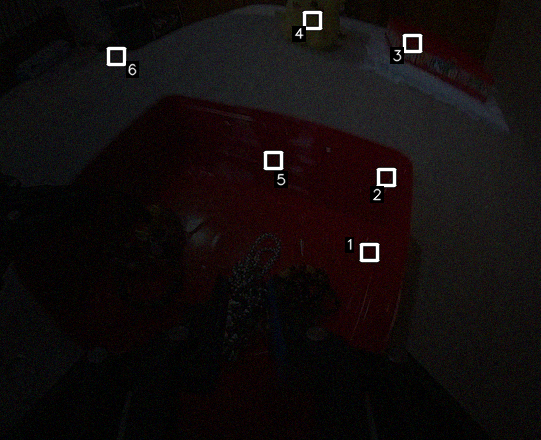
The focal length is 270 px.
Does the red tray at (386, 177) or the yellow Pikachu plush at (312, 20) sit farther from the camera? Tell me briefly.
I think the yellow Pikachu plush.

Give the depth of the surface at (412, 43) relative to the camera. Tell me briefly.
39.3cm or so.

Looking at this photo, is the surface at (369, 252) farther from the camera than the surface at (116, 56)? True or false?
false

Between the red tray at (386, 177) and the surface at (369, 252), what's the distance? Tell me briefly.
Looks like 6.6cm.

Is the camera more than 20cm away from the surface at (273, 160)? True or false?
true

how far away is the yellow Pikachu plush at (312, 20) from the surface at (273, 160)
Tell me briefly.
Around 38.3cm, point to point.

